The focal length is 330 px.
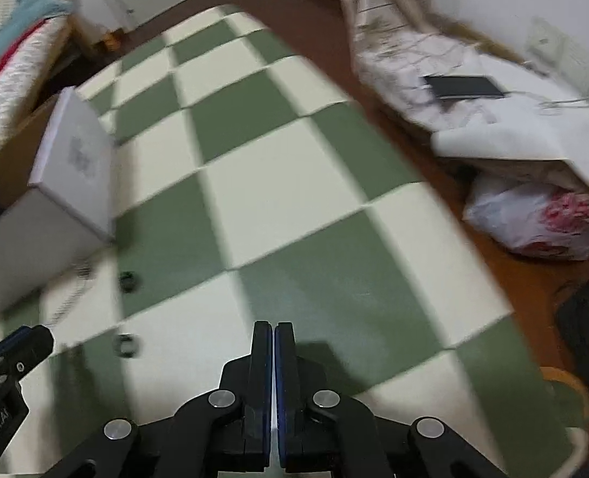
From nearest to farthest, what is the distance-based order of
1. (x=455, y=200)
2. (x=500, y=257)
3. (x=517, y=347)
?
(x=517, y=347), (x=500, y=257), (x=455, y=200)

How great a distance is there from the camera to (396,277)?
0.14m

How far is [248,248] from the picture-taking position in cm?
16.9

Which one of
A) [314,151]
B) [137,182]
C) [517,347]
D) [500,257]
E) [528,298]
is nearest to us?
[517,347]

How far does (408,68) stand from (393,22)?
0.478 feet

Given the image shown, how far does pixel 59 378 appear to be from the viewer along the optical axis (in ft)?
0.52

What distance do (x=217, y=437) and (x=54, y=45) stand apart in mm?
1767

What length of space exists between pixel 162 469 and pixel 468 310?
0.13 meters

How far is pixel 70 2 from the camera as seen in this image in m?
1.21

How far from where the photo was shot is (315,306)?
14.6 cm

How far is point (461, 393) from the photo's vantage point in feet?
0.37

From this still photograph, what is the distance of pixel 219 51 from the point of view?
11.13 inches

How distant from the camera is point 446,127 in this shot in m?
0.51

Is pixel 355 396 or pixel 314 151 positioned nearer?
pixel 355 396

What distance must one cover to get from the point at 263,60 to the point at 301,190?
149 millimetres

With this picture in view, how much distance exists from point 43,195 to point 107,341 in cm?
9.1

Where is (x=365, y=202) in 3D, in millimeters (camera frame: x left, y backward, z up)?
(-36, -165, 18)

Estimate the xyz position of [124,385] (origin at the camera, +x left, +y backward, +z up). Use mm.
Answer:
(90, -149, -78)

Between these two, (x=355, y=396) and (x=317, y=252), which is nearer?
(x=355, y=396)

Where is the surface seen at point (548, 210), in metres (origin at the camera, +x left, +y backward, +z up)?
(-0.398, -0.411, 0.047)

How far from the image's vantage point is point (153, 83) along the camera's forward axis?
0.29 m

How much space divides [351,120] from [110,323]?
0.19 m

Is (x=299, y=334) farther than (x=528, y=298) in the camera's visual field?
No
